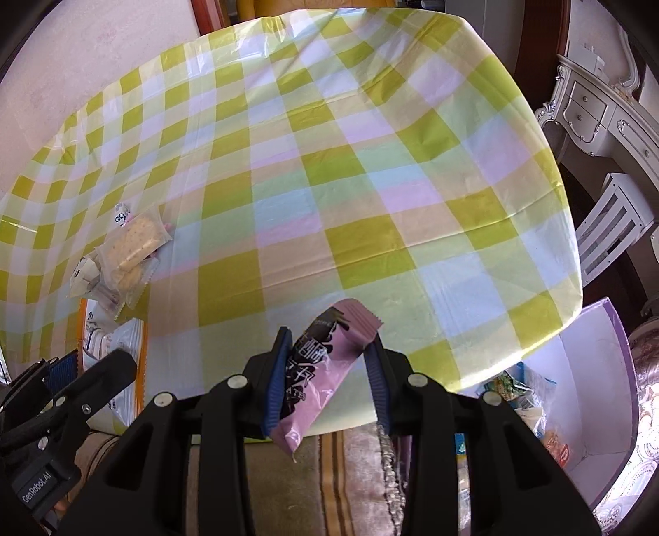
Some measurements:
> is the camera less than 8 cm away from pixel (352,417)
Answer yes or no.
no
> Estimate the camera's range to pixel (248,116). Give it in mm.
325 mm, roughly.
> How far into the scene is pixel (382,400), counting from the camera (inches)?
It's about 3.1 in away.
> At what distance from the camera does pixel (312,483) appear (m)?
Looks like 0.110 m.
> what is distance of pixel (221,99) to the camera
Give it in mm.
Its depth is about 351 mm.
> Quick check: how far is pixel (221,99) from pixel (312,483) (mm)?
Roughly 528 mm in a straight line.
